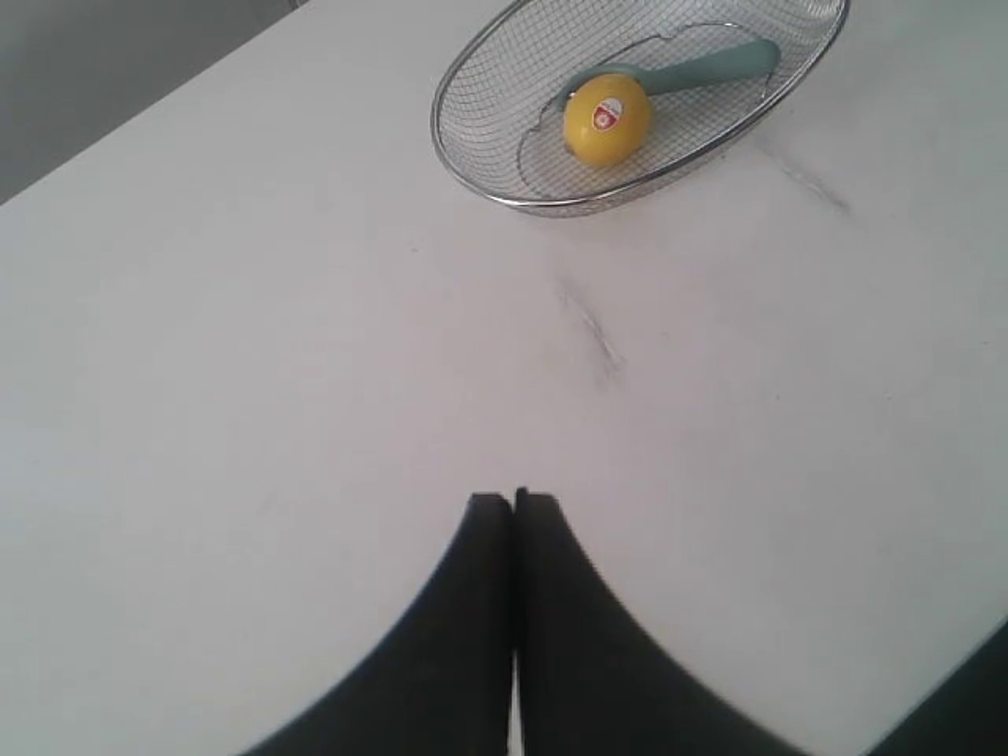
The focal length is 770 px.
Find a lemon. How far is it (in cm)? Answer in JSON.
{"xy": [607, 117], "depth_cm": 51.4}
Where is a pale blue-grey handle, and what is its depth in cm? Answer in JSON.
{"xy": [753, 59], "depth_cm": 55.0}
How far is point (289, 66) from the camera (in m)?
0.730
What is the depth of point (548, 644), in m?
0.077
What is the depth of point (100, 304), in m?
0.621
